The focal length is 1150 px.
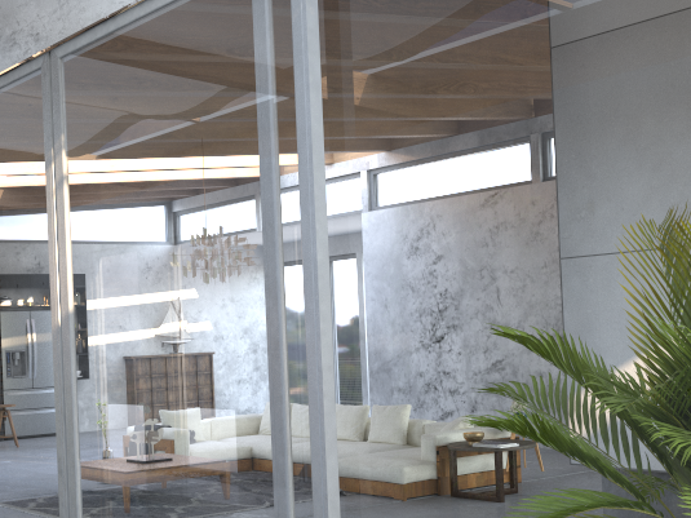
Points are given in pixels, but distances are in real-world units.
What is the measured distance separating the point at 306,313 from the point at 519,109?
3.21 ft

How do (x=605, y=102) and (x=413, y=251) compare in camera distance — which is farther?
(x=413, y=251)

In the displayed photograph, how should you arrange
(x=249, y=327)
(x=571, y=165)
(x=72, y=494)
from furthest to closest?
1. (x=72, y=494)
2. (x=249, y=327)
3. (x=571, y=165)

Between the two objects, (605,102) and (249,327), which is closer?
(605,102)

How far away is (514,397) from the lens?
312 cm

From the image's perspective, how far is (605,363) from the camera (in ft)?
9.52

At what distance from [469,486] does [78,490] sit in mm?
2275

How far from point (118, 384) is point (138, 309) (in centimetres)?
36

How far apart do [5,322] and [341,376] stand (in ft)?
8.04

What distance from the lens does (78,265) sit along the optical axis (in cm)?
489

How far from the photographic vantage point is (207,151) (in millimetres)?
4120

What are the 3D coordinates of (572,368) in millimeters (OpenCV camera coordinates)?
(578, 282, 2978)

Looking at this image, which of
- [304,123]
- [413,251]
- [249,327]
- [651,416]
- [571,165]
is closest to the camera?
[651,416]

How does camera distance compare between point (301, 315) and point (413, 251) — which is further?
point (301, 315)

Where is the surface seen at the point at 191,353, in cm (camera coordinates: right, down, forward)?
(-57, 35, 420)

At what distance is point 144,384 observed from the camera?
4462 millimetres

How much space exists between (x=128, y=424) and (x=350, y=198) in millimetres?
1537

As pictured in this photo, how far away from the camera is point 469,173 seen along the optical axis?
326 centimetres

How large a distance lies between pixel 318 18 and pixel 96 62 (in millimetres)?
1422

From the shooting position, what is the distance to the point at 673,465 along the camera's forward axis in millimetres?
2751

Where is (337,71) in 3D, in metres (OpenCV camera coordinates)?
(-0.03, -0.59, 3.70)

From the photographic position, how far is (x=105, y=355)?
4706 mm

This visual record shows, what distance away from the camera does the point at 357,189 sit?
3.62 m
